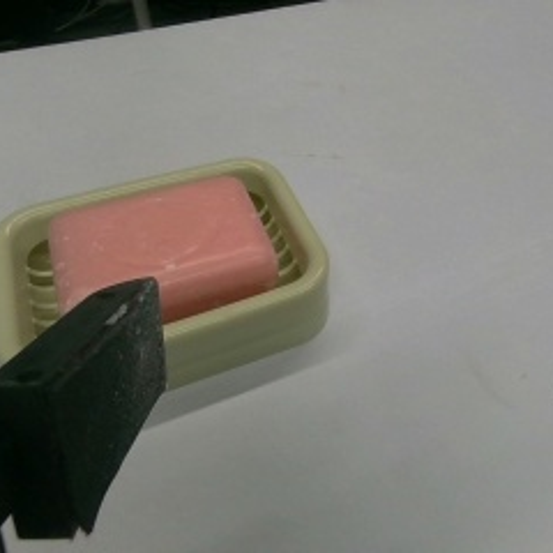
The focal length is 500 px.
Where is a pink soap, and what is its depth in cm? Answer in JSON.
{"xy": [180, 236], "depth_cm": 18.2}
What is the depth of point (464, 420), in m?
0.192
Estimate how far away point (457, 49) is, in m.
0.370
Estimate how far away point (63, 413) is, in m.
0.063
